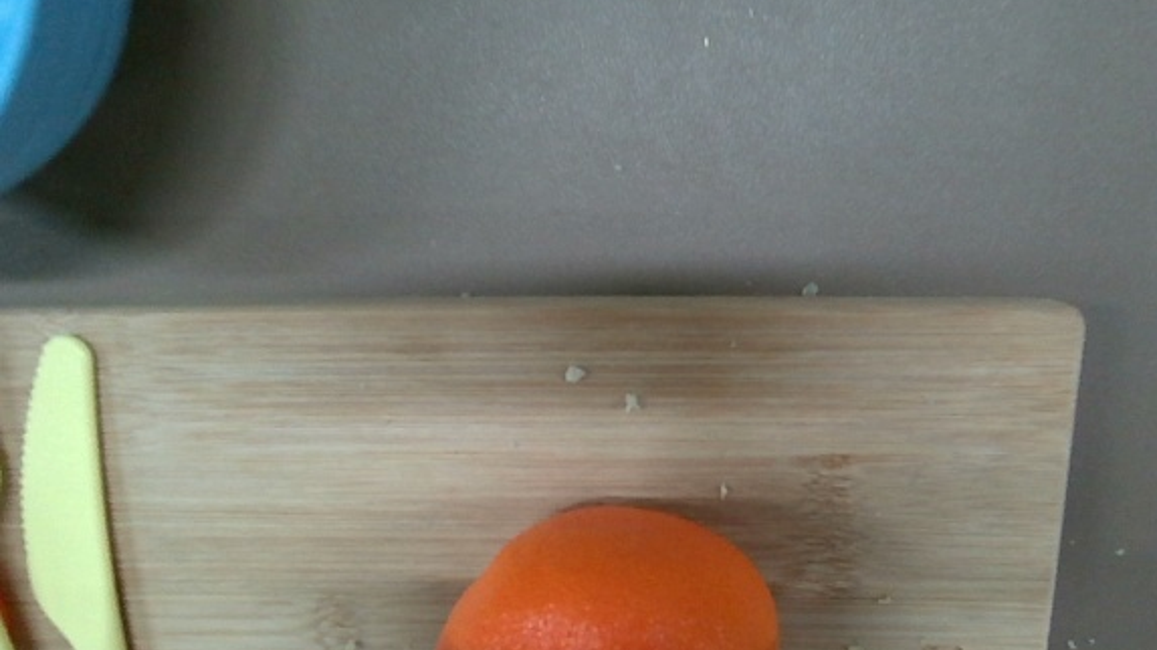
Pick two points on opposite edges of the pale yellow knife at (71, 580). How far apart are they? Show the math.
Real size: about 2.1 cm
Opposite edges: (31, 586), (113, 574)
Size in pixels = sqrt((113 - 31)^2 + (586 - 574)^2) = 83 px
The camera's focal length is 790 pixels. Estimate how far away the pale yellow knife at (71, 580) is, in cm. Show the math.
Depth = focal length * real size / size in pixels = 790 * 2.1 / 83 = 20.0 cm
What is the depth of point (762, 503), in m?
0.186
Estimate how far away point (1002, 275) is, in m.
0.185
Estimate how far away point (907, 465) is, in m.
0.183
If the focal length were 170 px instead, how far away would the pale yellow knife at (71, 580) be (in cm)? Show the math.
Depth = focal length * real size / size in pixels = 170 * 2.1 / 83 = 4.3 cm
